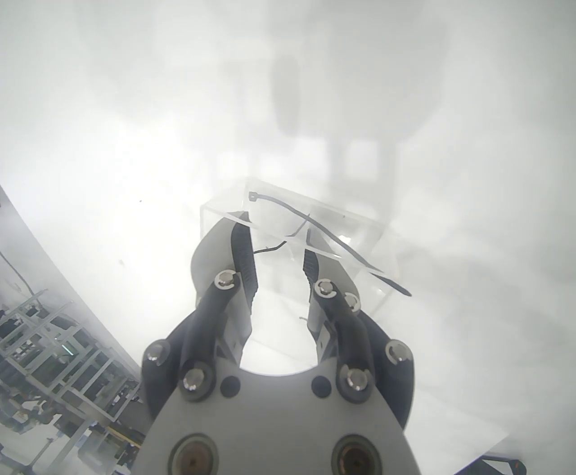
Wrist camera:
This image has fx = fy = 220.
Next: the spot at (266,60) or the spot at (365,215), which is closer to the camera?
Checking the spot at (266,60) against the spot at (365,215), the one with less depth is the spot at (266,60).
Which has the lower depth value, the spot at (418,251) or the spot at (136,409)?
Between the spot at (418,251) and the spot at (136,409), the one more in the foreground is the spot at (418,251).
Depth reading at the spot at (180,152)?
From the viewpoint of this photo, the spot at (180,152) is 0.139 m away.
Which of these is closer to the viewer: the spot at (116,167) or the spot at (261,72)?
The nearer to the camera, of the spot at (116,167) and the spot at (261,72), is the spot at (261,72).
